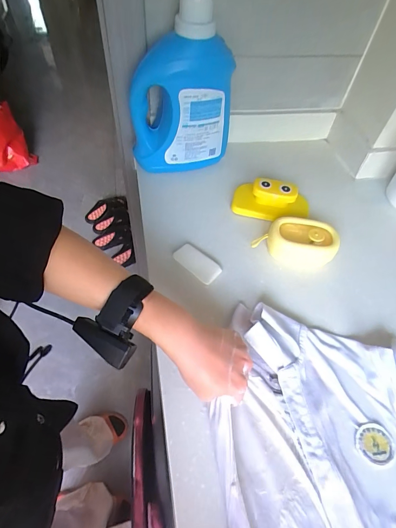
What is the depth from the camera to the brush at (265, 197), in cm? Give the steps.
Opposite edges: (233, 194), (309, 206)
Physical size across the line of sight ~ 13.4 cm
Size in pixels = sqrt((309 - 233)**2 + (206 - 194)**2) = 77 px
Focal length ~ 320 px
Depth = focal length * physical size / size in pixels = 320 * 13.4 / 77 = 55.7 cm
